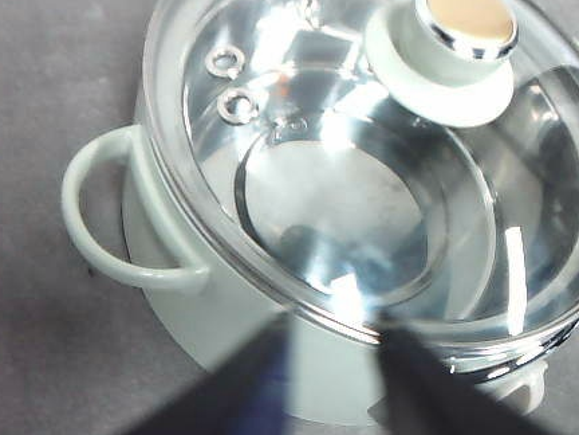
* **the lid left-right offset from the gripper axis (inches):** right 1.5
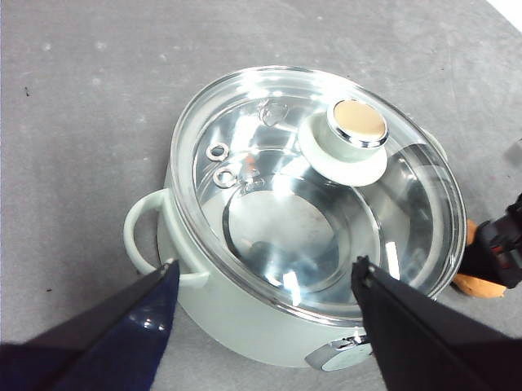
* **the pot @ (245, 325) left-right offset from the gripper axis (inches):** left 0.6
